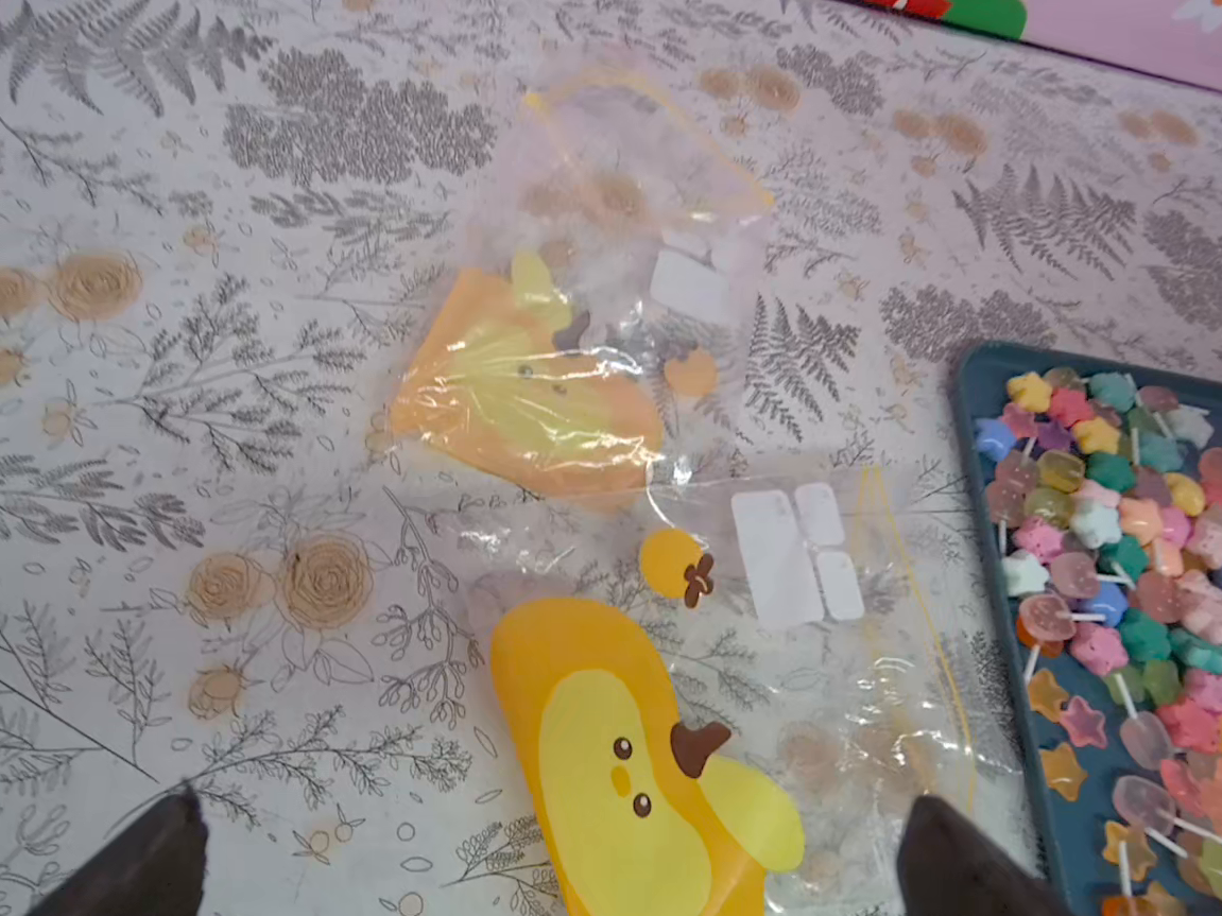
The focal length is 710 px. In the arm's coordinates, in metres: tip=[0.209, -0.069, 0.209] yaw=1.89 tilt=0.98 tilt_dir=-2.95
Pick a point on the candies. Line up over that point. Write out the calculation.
Candies: at (1199, 618)
Going straight down, the gripper lands at: (461, 828)
Error right in the image ≈ 0.334 m
Error up in the image ≈ 0.079 m
Image right, in the arm's axes = (cos(yaw), sin(yaw)) = (cos(1.89), sin(1.89)) = (-0.314, 0.949)
Image up, in the arm's axes = (-sin(yaw), cos(yaw)) = (-0.949, -0.314)
Move = error right · image right + error up · image up = 0.334 · (-0.314, 0.949) + 0.079 · (-0.949, -0.314) = (-0.180, 0.292) m
New position = tip + move = (0.209, -0.069) + (-0.180, 0.292) = (0.029, 0.223) m
Distance to move = √((-0.180)² + 0.292²) = 0.343 m
Lined up before the move (within 0.02 m)? 0.343 ≥ 0.02, so no
